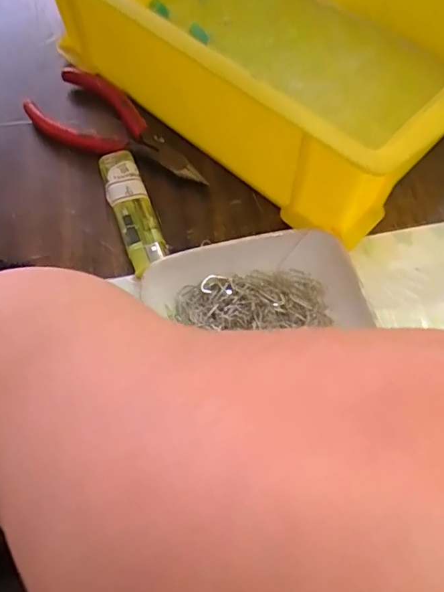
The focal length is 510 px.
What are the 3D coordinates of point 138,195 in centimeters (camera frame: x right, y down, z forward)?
(-4.4, -5.3, 26.6)

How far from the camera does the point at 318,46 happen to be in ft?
1.03

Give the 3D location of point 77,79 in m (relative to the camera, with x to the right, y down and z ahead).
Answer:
(-0.091, -0.136, 0.313)

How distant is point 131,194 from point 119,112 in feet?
0.23

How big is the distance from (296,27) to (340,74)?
51 mm

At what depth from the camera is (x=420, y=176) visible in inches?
11.24

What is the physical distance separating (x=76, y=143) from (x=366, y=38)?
19.6 centimetres

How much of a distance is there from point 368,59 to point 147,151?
154mm

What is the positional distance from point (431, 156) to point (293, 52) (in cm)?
10.8

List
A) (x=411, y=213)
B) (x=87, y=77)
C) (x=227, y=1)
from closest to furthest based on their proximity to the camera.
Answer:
1. (x=411, y=213)
2. (x=87, y=77)
3. (x=227, y=1)

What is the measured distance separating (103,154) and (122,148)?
1.1cm

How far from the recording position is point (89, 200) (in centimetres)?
28.1

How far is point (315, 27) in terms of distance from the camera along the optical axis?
1.060 feet

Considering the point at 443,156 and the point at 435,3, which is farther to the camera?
the point at 435,3

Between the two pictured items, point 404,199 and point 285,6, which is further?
point 285,6

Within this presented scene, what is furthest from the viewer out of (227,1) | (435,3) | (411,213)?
(435,3)

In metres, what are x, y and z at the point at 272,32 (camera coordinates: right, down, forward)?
(0.033, -0.171, 0.327)

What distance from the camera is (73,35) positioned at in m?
0.31

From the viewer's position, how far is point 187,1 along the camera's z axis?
1.149 feet

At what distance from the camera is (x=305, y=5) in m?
0.34

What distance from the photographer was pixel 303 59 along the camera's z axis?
1.034 ft

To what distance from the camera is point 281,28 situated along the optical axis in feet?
1.07

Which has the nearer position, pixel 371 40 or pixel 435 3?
pixel 371 40
